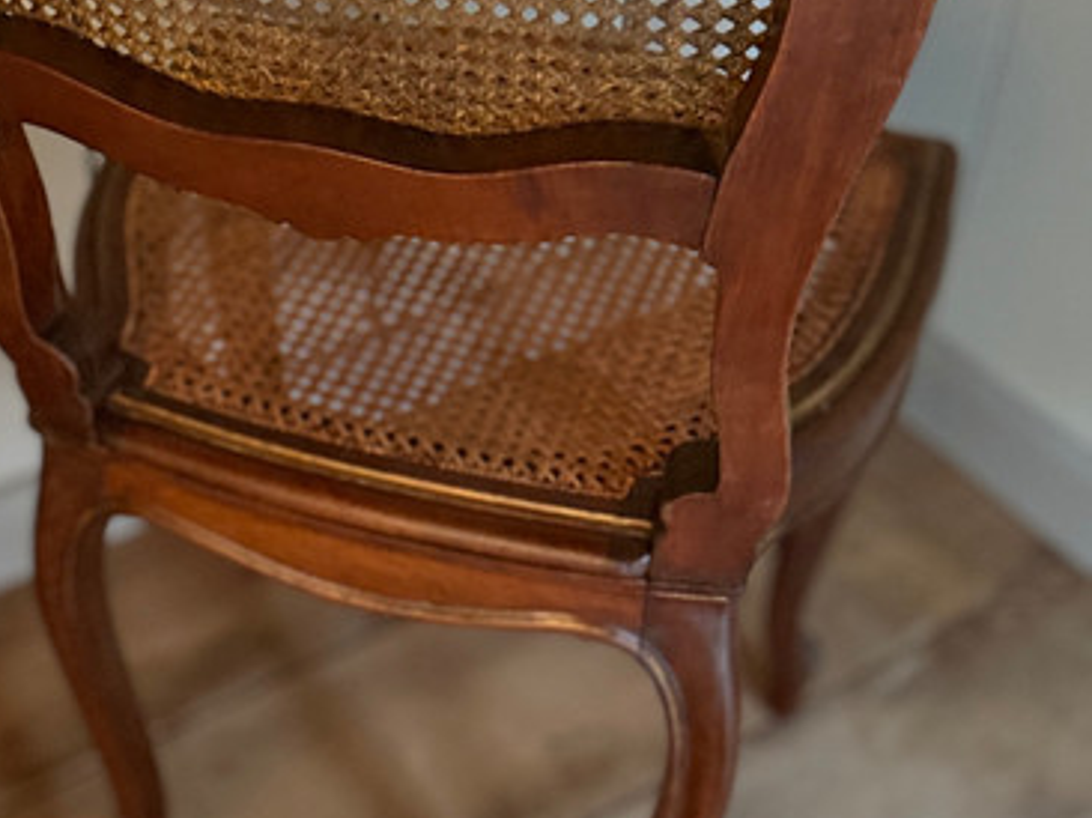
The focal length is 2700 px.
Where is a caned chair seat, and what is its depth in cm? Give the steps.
Location: (487, 338)
Edges: (123, 356), (893, 326)
Span in pixels = √((893 - 123)² + (356 - 326)²) = 771 px
Physical span ≈ 42.2 cm
Distance from the camera = focal length · physical span / span in pixels = 2700 · 42.2 / 771 = 147.8 cm
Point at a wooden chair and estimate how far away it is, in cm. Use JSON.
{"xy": [386, 76], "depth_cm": 122.0}
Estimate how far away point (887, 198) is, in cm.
155.9
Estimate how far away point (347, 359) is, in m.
1.478
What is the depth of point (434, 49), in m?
1.202
